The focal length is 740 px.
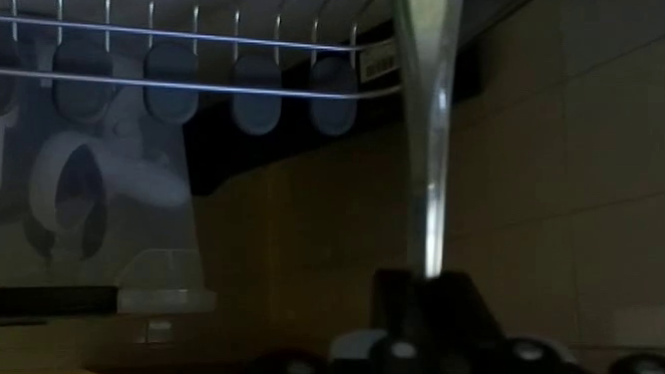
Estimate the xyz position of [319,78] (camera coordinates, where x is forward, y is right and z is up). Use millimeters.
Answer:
(555, -10, 80)

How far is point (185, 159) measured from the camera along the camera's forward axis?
68.7 cm

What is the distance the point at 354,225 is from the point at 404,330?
813 millimetres

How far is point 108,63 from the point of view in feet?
1.644

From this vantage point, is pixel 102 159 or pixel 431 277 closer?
pixel 431 277

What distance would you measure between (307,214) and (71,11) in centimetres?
59.8

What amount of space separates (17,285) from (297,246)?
1.879ft

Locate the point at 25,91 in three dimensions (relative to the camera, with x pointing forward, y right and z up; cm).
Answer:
(64.0, -27.1, 8.4)

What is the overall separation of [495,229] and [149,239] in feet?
1.042

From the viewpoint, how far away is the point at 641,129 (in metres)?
0.558

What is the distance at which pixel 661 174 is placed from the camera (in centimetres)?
54.1

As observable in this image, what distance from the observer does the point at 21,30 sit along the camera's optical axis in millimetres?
486

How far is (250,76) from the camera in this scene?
530 mm

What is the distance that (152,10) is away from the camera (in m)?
0.530

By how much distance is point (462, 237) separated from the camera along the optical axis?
73.5cm

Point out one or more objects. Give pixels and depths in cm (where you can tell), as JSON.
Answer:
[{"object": "spoon", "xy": [427, 68], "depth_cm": 15.4}, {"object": "bent-wire rack", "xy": [108, 30]}]

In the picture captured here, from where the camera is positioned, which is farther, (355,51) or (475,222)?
(475,222)
